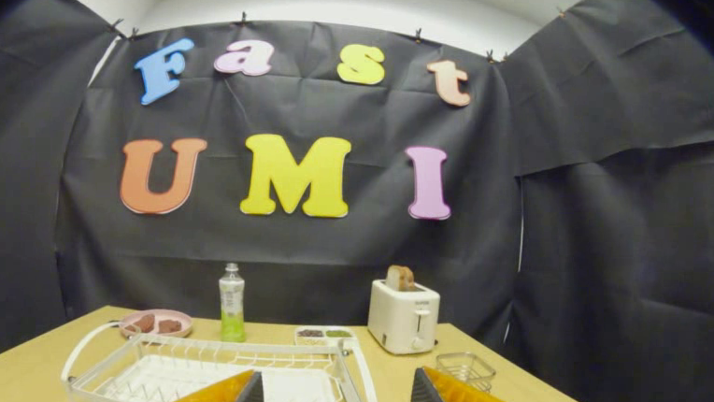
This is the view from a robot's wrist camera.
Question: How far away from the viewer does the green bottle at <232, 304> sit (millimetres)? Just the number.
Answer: 599

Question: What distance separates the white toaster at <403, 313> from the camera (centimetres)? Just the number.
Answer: 60.4

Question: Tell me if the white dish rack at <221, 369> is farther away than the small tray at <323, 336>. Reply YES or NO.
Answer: NO.

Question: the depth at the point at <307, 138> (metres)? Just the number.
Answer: 0.993

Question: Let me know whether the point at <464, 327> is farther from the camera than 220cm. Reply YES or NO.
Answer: NO.

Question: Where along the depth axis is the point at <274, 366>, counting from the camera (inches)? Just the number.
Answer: 18.3

